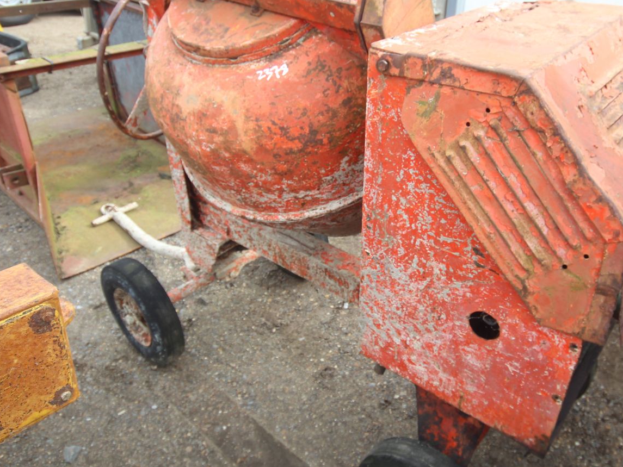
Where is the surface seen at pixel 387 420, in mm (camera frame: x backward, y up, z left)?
(-2389, -796, -328)

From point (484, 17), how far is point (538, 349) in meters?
0.87

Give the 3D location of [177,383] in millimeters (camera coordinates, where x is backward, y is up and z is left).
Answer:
(-2626, -673, 590)

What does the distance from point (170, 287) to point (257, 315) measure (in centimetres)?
52

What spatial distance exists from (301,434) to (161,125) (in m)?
1.34

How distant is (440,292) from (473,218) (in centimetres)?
27

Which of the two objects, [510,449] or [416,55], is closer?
[416,55]

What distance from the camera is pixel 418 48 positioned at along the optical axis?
1.24m

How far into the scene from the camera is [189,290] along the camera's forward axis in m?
2.64

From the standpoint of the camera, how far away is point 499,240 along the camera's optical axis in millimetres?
1240

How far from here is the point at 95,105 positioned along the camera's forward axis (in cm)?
531

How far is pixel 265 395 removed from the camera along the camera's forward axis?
2545 millimetres

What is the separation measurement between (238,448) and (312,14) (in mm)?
1675

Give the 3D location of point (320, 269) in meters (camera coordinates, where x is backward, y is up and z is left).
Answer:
(-1.99, -0.13, -0.04)

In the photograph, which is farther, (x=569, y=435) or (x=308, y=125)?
(x=569, y=435)

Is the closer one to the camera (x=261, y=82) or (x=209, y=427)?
(x=261, y=82)

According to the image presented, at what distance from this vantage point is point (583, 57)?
1.23 metres

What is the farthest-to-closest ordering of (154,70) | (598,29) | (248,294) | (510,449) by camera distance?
(248,294)
(510,449)
(154,70)
(598,29)

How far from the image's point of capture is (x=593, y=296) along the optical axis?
1.16m

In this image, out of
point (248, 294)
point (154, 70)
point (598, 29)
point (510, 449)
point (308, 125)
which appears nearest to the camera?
point (598, 29)

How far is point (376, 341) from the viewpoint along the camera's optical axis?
1.70 meters

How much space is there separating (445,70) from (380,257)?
563 millimetres

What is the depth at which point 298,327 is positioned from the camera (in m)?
2.92
